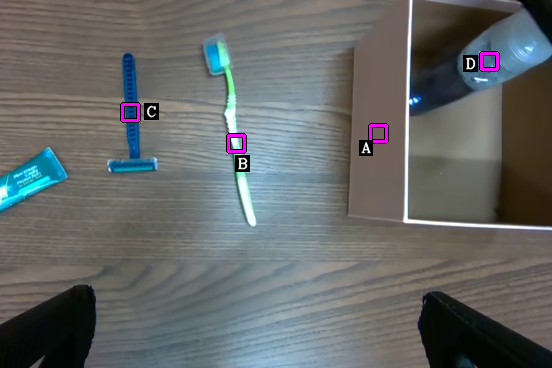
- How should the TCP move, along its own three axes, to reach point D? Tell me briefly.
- Move the gripper 7.0 inches to the right, 1.8 inches up and 7.8 inches forward.
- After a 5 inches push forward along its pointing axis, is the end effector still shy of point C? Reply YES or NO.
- YES
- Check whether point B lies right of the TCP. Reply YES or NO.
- NO
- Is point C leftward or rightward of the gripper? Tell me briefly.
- Hmm, left.
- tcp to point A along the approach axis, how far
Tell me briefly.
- 8.5 inches in the pointing direction.
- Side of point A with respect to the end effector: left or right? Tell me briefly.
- Confirmed: right.
